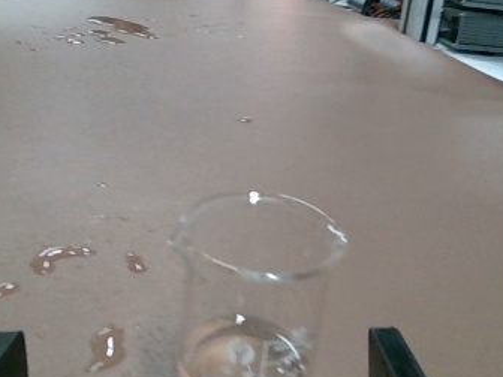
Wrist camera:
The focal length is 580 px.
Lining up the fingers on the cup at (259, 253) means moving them 1.9 centimetres to the right and 0.7 centimetres up.
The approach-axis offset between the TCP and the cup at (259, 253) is 5.1 centimetres.
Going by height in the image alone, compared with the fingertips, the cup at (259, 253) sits higher.
